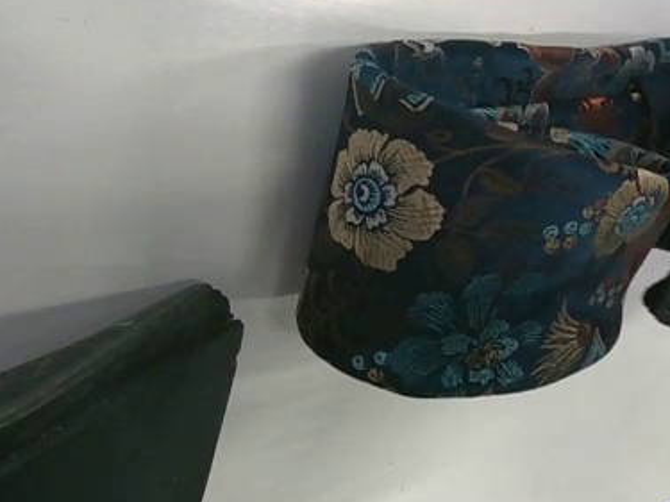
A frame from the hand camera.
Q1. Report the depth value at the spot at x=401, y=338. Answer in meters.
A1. 0.144 meters

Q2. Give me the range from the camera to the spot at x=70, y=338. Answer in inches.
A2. 5.7 inches

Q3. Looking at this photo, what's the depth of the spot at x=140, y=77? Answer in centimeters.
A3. 13.9 centimeters

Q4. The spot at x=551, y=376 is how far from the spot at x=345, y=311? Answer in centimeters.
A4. 4.4 centimeters

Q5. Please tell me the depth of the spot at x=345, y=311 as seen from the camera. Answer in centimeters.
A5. 14.8 centimeters

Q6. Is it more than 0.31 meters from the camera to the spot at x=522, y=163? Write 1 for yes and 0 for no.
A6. 0

